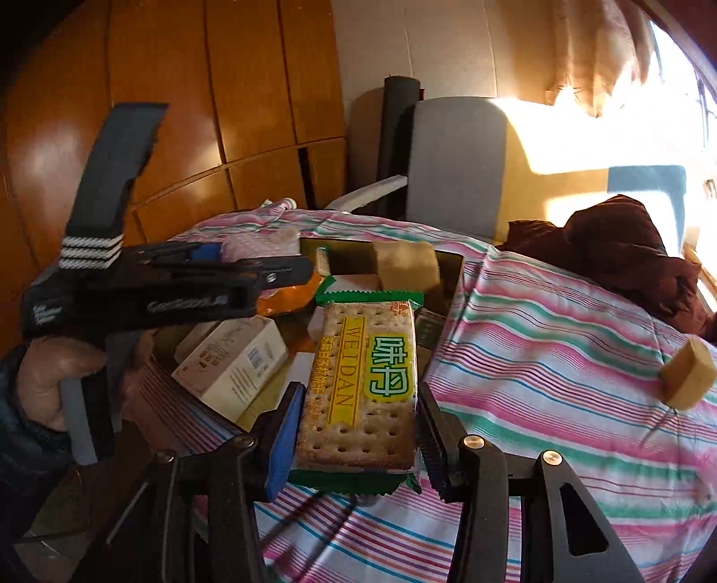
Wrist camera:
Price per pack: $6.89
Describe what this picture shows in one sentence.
A black gripper holds a packet of crackers above an open box of items on a striped cloth, with another hand-held gripper on the left and wooden panels behind.
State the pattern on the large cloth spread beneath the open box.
It has pink, green, blue and white stripes.
How far does the camera sit from the green-and-yellow cracker packet located at 365,381 in centimeters? No need to be exact.
11 centimetres
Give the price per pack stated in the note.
$6.89 per pack
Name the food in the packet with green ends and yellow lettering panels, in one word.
Crackers
